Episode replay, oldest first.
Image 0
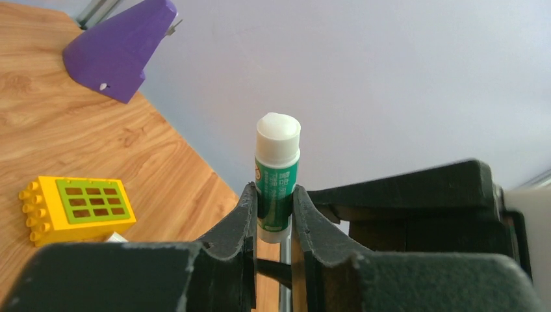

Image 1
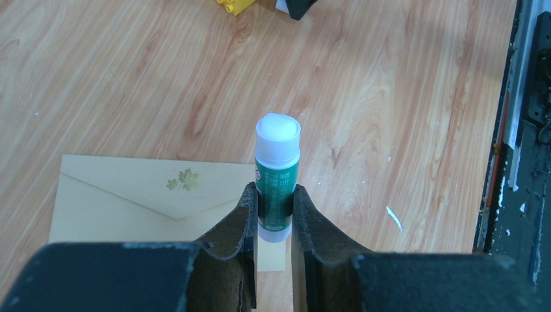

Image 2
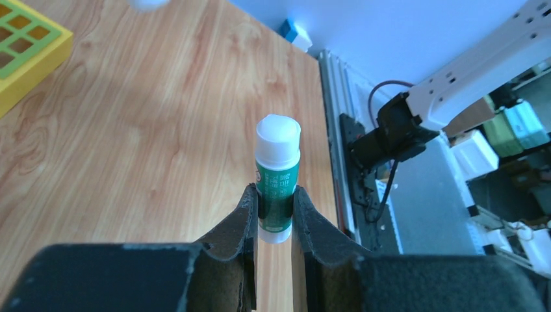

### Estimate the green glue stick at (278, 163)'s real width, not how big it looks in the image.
1.8 cm

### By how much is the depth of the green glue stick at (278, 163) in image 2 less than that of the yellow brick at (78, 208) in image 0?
18.6 cm

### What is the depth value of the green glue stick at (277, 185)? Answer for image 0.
12.3 cm

